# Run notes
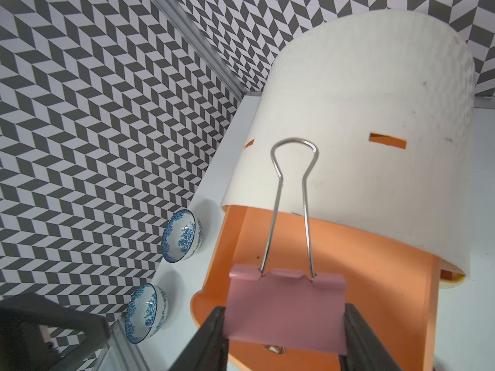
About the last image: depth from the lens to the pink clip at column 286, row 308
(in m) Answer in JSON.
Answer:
{"answer_m": 0.079}
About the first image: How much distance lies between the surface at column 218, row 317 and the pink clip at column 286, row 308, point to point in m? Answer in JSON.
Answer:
{"answer_m": 0.028}
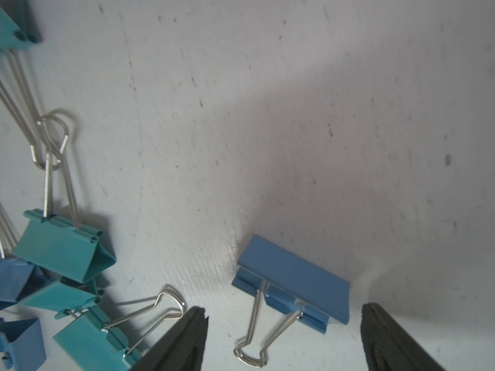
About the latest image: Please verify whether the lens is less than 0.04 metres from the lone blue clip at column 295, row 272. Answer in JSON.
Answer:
{"answer": false}
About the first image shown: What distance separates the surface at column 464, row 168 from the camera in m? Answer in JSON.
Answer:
{"answer_m": 0.127}
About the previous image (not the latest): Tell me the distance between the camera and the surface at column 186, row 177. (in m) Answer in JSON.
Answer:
{"answer_m": 0.642}
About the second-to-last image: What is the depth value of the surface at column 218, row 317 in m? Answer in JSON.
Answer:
{"answer_m": 0.083}
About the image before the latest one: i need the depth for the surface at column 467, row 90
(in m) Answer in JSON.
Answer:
{"answer_m": 0.143}
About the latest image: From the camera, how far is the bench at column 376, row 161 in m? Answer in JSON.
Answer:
{"answer_m": 0.076}
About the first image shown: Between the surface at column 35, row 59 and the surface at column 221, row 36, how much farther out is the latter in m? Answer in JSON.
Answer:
{"answer_m": 0.103}
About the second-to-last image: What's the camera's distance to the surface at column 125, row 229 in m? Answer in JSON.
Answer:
{"answer_m": 0.574}
